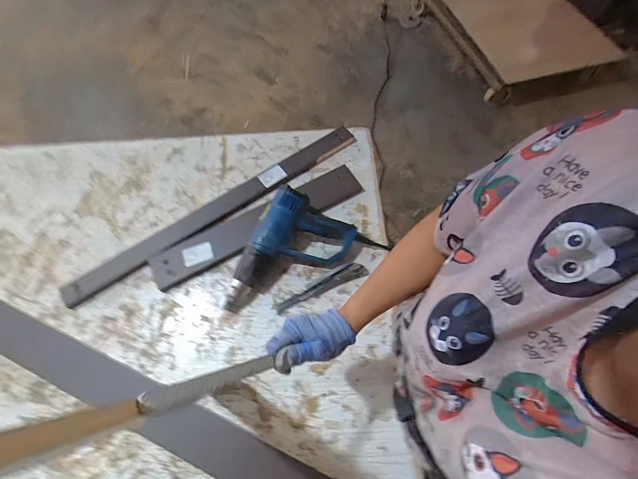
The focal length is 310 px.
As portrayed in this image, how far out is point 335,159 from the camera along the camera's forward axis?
79.3 cm

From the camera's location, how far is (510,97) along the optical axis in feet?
6.191

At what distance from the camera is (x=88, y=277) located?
674 millimetres

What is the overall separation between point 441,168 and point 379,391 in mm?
1374

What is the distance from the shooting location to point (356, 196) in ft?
2.466

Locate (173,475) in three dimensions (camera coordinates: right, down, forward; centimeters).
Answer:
(-24.8, 40.2, 53.1)

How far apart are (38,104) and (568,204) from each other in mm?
2371

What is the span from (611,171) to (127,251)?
795 millimetres

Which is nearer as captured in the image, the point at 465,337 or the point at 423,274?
the point at 465,337

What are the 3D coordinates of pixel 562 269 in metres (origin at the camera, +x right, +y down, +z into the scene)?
(0.165, 0.020, 0.211)

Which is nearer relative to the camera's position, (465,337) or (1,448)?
(1,448)

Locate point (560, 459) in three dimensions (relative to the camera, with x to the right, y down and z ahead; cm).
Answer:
(14.7, 13.4, 18.9)

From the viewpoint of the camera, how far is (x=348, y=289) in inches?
26.18

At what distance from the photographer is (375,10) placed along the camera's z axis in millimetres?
1804

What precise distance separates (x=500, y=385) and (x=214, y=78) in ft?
7.113

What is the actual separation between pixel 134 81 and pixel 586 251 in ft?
7.571

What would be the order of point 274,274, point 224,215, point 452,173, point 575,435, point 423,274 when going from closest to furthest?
1. point 575,435
2. point 423,274
3. point 274,274
4. point 224,215
5. point 452,173

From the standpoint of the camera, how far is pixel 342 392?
1.906 ft

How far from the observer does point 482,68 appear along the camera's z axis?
1336 mm

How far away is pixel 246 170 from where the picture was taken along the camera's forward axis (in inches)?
31.19

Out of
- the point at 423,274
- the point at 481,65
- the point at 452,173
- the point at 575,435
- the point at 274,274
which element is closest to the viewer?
the point at 575,435

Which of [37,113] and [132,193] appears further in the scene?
[37,113]

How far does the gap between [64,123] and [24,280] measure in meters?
1.440
